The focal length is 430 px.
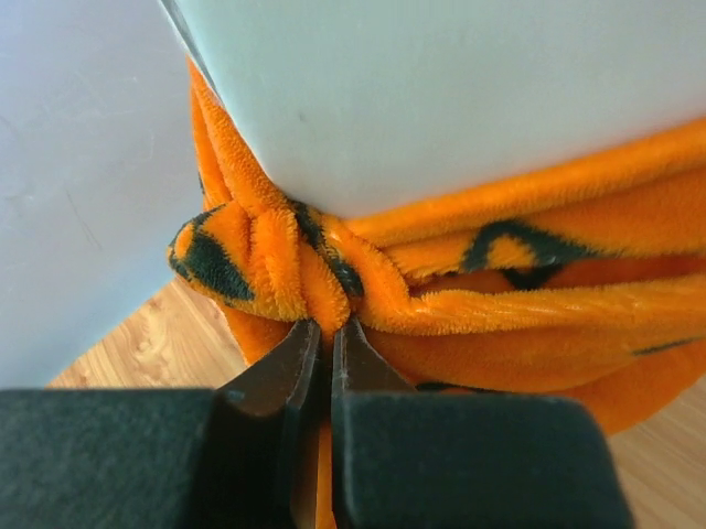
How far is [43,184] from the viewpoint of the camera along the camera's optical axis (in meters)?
0.48

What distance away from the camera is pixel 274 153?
0.424 feet

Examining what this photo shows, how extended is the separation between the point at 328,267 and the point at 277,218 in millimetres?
21

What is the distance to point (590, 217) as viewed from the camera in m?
0.12

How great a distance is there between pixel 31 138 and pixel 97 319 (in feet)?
0.84

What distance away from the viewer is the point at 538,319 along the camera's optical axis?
0.12 meters

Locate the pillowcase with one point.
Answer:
[496, 309]

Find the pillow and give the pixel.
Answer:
(463, 99)

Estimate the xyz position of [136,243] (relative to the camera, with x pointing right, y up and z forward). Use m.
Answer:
(-0.291, 0.025, 0.581)

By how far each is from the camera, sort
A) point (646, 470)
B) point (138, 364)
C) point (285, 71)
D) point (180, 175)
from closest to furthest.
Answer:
point (285, 71) → point (646, 470) → point (138, 364) → point (180, 175)

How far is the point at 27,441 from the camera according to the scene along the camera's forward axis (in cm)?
3.2

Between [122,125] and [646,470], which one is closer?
[646,470]

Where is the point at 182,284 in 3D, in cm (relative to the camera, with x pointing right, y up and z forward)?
(-22.1, -3.1, 56.5)

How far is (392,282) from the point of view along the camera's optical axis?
125 millimetres

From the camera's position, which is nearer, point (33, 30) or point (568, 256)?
point (568, 256)

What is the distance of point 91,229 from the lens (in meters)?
0.54

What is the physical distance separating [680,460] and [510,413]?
353mm

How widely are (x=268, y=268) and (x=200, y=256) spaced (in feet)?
0.06

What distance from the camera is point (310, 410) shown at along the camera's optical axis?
0.09 m
